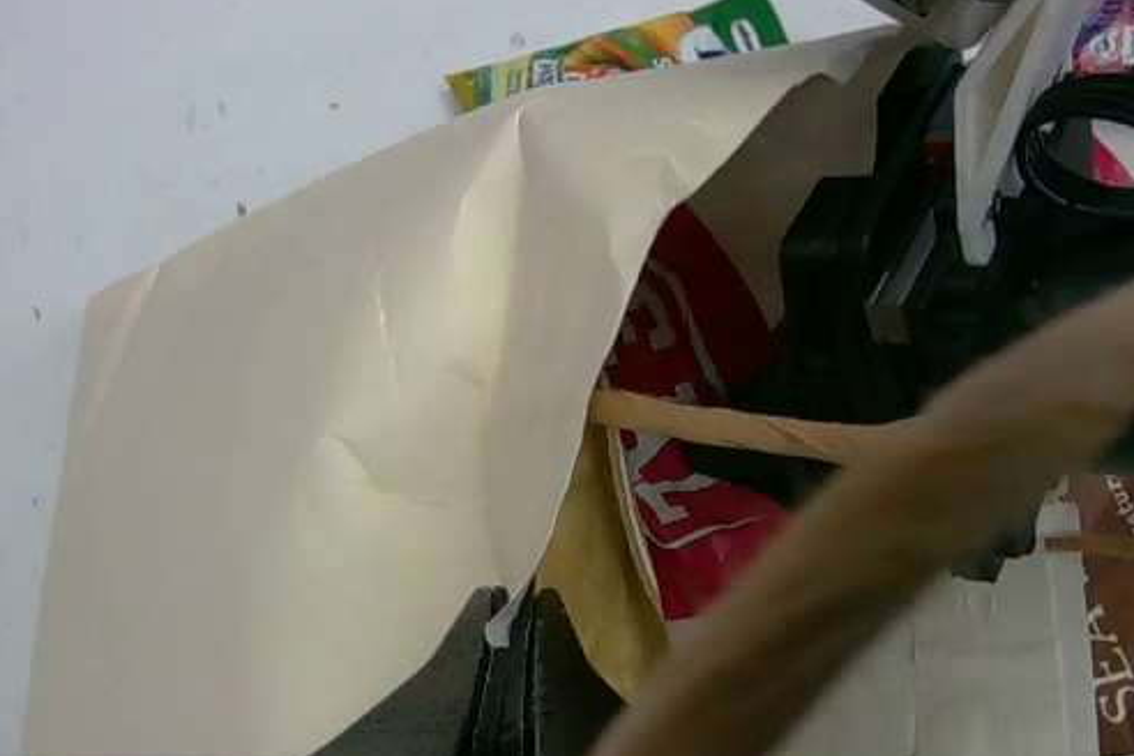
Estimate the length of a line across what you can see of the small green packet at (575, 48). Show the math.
Actual size ≈ 16.3 cm
Edge pixels: (451, 74), (769, 9)
Apparent size = √((769 - 451)² + (74 - 9)²) = 325 px
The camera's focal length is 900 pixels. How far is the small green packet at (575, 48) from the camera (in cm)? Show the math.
Depth = focal length × actual size / apparent size = 900 × 16.3 / 325 = 45.1 cm
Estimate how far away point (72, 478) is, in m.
0.41
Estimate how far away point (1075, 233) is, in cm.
17.0
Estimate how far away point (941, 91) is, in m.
0.17
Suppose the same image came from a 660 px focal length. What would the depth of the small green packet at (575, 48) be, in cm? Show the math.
Depth = focal length × actual size / apparent size = 660 × 16.3 / 325 = 33.1 cm
